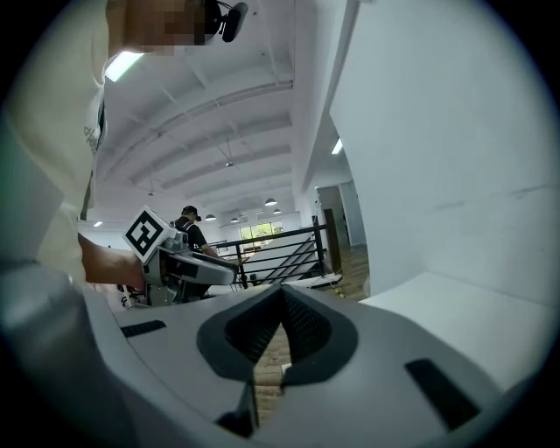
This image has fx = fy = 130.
- proximity winner pixel column 345, row 169 vs pixel column 381, row 120: pixel column 381, row 120
- range to pixel column 297, row 197 (cm): 459
- depth at pixel column 218, row 157 (cm): 319
- camera range to pixel column 365, row 212 (cm): 91
- 3D distance between pixel column 251, row 172 and pixel column 277, row 133 (cm): 187
